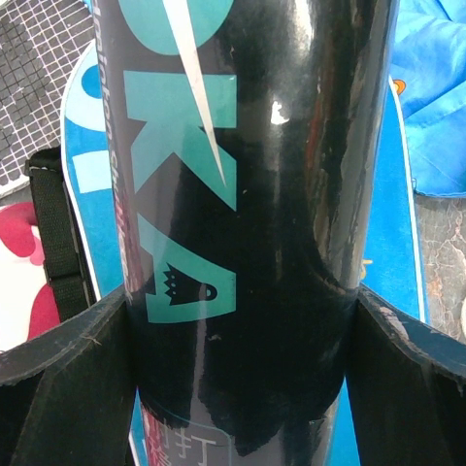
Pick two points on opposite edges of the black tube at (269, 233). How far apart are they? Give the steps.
Physical span ≈ 5.6 cm
Edge pixels: (118, 233), (365, 233)
Apparent span = 365 - 118 = 247 px
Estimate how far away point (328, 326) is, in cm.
10.0
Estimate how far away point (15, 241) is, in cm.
29.0
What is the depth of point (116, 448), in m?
0.107
